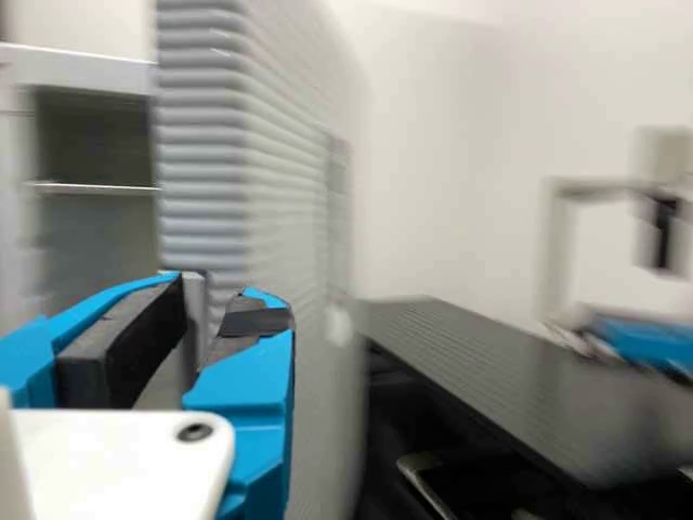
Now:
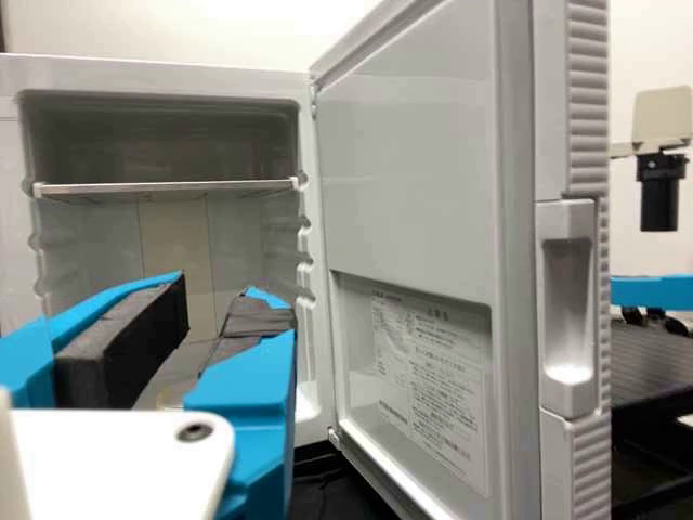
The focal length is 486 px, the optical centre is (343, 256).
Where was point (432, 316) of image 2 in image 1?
hidden
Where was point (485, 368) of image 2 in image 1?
hidden
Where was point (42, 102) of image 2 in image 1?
[47, 97]
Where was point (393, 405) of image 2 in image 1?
hidden
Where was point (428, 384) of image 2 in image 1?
hidden
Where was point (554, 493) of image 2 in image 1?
out of view
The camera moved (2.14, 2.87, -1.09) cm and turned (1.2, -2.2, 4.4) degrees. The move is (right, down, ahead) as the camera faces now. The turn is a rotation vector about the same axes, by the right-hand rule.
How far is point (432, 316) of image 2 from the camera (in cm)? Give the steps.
Same point in image 1: hidden, so can't triangulate
Depth ≈ 33.3 cm
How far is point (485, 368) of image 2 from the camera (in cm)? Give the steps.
Same point in image 1: hidden, so can't triangulate
Depth ≈ 28.1 cm
